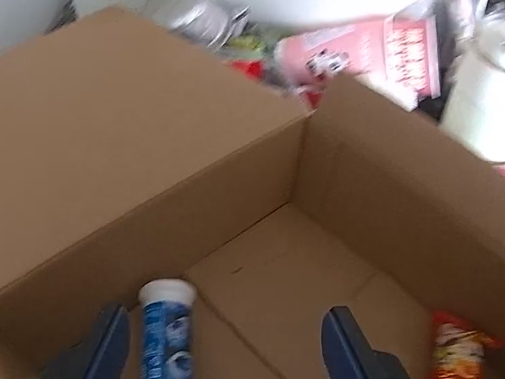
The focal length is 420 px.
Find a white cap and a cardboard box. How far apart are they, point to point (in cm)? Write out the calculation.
White cap: pixel (160, 290), depth ≈ 24.0 cm
Cardboard box: pixel (99, 160), depth ≈ 23.4 cm
Gap in the image plane ≈ 8.3 cm
Depth gap = 24.0 − 23.4 = 0.6 cm
Straight-line distance = √(gap in the image plane² + depth gap²) = √(8.3² + 0.6²) = 8.3 cm
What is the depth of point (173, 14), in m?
0.379
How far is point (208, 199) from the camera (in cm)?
25.0
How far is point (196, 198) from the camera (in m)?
0.241
